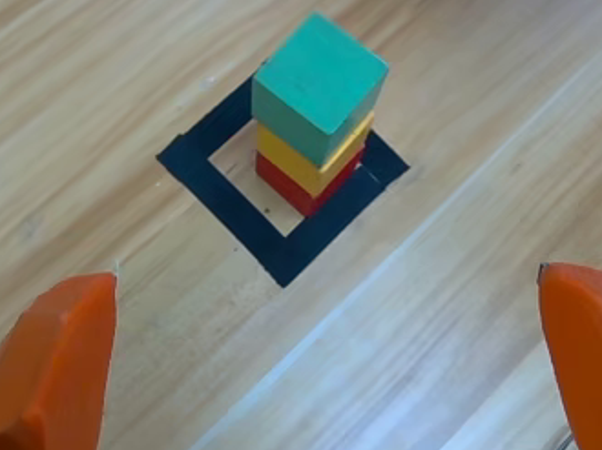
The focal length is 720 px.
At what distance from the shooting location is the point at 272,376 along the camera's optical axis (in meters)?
0.376

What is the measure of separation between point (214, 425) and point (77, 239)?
0.407 ft

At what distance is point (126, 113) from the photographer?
0.408 m

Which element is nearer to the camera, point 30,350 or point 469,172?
point 30,350

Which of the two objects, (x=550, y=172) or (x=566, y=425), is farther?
(x=550, y=172)

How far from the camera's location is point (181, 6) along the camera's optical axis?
42.9 cm

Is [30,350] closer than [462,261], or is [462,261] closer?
[30,350]

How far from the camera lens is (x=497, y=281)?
0.401 meters

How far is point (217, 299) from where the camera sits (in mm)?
384

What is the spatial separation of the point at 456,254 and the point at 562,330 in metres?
0.280

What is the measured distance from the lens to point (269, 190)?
40.3 cm

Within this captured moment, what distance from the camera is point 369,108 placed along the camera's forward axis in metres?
0.323

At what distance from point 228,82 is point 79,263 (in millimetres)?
133

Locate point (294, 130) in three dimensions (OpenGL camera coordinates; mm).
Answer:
(-3, 41, -312)

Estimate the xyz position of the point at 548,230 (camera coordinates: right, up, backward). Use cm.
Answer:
(14.0, -0.3, -41.1)

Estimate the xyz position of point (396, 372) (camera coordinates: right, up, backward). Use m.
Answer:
(0.051, -0.079, -0.382)

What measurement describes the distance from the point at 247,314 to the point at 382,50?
177mm

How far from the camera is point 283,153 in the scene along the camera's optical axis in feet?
1.134

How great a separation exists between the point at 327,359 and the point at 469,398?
0.079 metres

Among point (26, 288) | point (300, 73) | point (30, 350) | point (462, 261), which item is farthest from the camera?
point (462, 261)

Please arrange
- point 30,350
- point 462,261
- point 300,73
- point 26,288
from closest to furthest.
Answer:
point 30,350 < point 300,73 < point 26,288 < point 462,261

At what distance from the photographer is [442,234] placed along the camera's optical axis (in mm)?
405

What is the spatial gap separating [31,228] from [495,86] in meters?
0.278
